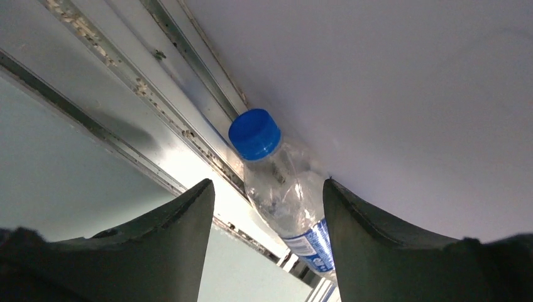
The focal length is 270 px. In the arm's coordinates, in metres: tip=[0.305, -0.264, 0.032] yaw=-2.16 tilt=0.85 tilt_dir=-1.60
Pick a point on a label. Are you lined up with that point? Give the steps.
Label: pixel (310, 245)
Where the gripper would land, going straight down: (218, 155)
Offset right in the image ~ 0.045 m
Offset up in the image ~ -0.078 m
Image right, in the arm's axes = (cos(yaw), sin(yaw)) = (cos(-2.16), sin(-2.16)) = (-0.556, -0.831)
Image up, in the arm's axes = (-sin(yaw), cos(yaw)) = (0.831, -0.556)
Move = offset right * image right + offset up * image up = 0.045 * (-0.556, -0.831) + (-0.078) * (0.831, -0.556) = (-0.090, 0.006) m
Goal = tip + move = (0.305, -0.264) + (-0.090, 0.006) = (0.215, -0.258) m
Length of the move = sqrt((-0.090)**2 + 0.006**2) = 0.090 m
Lined up (within 0.02 m)? 0.090 >= 0.02, so no
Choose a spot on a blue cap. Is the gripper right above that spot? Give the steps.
Blue cap: pixel (254, 133)
Where the gripper would land, going straight down: (218, 155)
Offset right in the image ~ 0.010 m
Offset up in the image ~ 0.021 m
Image right, in the arm's axes = (cos(yaw), sin(yaw)) = (cos(-2.16), sin(-2.16)) = (-0.556, -0.831)
Image up, in the arm's axes = (-sin(yaw), cos(yaw)) = (0.831, -0.556)
Move = offset right * image right + offset up * image up = 0.010 * (-0.556, -0.831) + 0.021 * (0.831, -0.556) = (0.012, -0.020) m
Goal = tip + move = (0.305, -0.264) + (0.012, -0.020) = (0.317, -0.284) m
Length of the move = sqrt(0.012**2 + (-0.020)**2) = 0.023 m
Lined up (within 0.02 m)? 0.023 >= 0.02, so no
